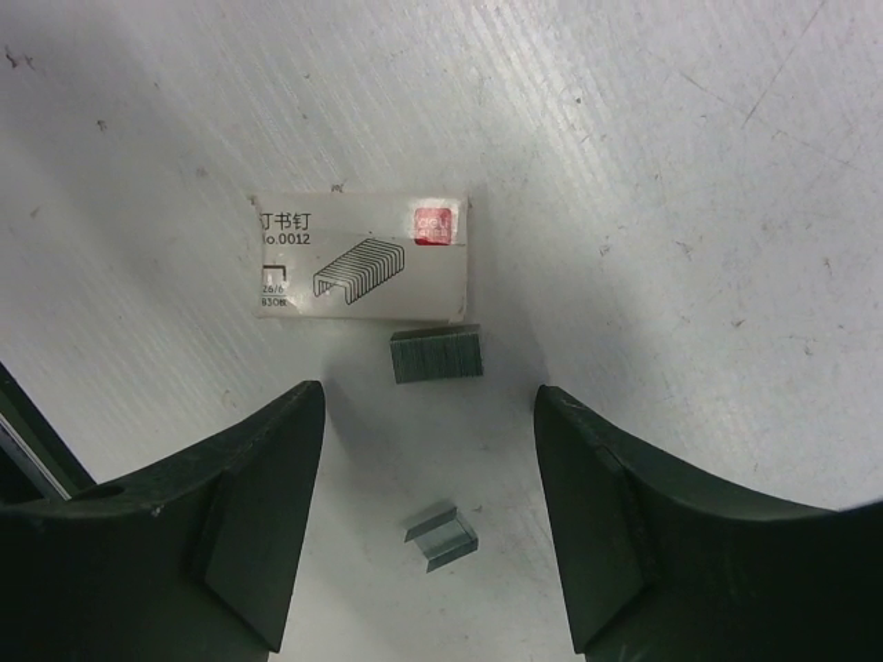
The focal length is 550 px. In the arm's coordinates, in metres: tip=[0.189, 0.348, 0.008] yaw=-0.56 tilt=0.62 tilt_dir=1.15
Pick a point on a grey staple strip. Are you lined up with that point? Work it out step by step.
Grey staple strip: at (446, 352)
Going straight down, the gripper lands at: (429, 391)
Offset right in the picture ≈ 0.005 m
Offset up in the picture ≈ 0.013 m
Picture right, in the arm's axes = (cos(yaw), sin(yaw)) = (cos(-0.56), sin(-0.56)) = (0.847, -0.531)
Picture up, in the arm's axes = (-sin(yaw), cos(yaw)) = (0.531, 0.847)
Move = offset right × picture right + offset up × picture up = 0.005 × (0.847, -0.531) + 0.013 × (0.531, 0.847) = (0.011, 0.008) m
Target = tip + move = (0.189, 0.348) + (0.011, 0.008) = (0.200, 0.356) m
Distance to move = √(0.011² + 0.008²) = 0.014 m
Lined up (within 0.02 m)? 0.014 < 0.02, so yes
